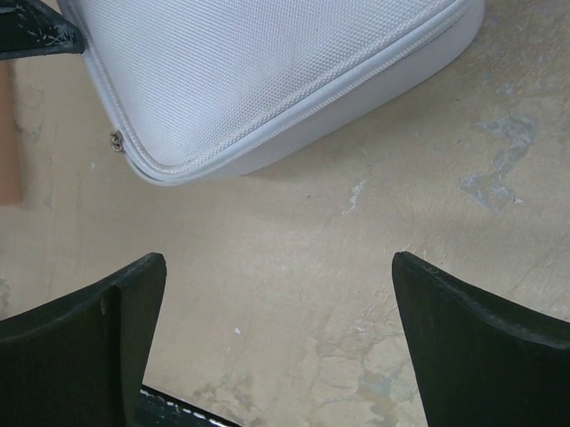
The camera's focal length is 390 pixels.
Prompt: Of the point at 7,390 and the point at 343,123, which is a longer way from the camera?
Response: The point at 343,123.

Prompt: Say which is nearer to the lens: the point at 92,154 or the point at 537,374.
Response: The point at 537,374.

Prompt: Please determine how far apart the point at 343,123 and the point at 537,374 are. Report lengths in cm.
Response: Approx. 21.2 centimeters.

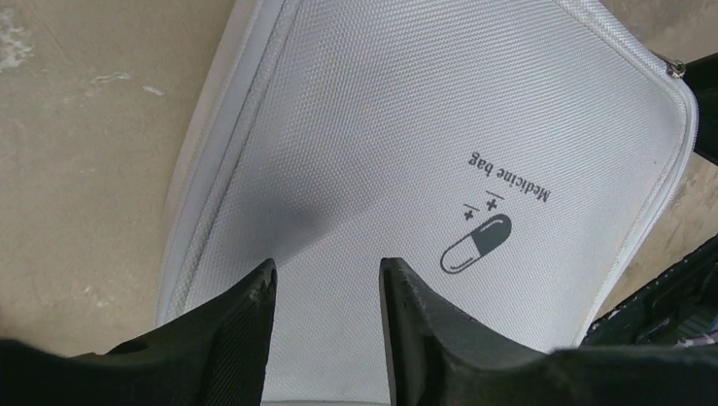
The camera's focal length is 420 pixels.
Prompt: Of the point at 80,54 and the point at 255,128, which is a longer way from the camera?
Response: The point at 80,54.

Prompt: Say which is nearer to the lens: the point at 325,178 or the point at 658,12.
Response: The point at 325,178.

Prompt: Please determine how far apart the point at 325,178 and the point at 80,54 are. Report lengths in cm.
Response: Approx. 13.4 centimeters.

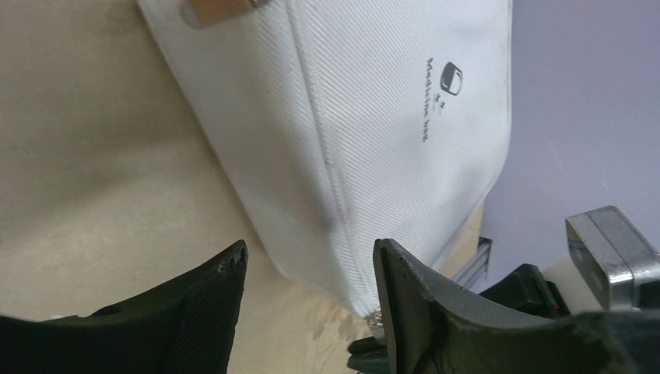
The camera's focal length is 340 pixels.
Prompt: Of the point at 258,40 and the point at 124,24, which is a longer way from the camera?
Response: The point at 124,24.

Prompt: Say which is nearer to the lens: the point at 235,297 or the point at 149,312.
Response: The point at 149,312.

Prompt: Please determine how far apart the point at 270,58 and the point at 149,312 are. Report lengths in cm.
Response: Approx. 9.2 centimeters.

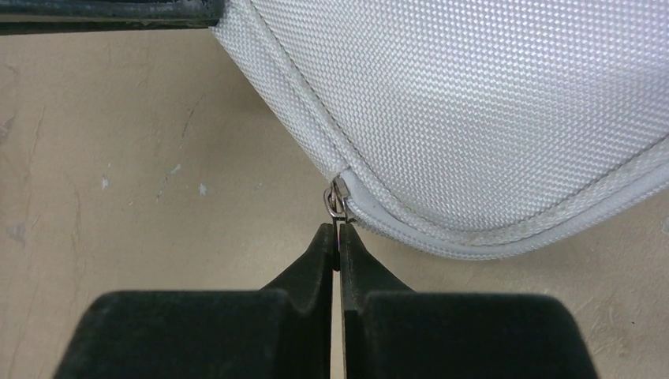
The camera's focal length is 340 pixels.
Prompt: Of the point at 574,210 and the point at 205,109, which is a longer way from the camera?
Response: The point at 205,109.

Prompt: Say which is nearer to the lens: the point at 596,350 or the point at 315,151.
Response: The point at 315,151.

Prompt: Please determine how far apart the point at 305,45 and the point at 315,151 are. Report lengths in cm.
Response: Approx. 3.3 centimeters.

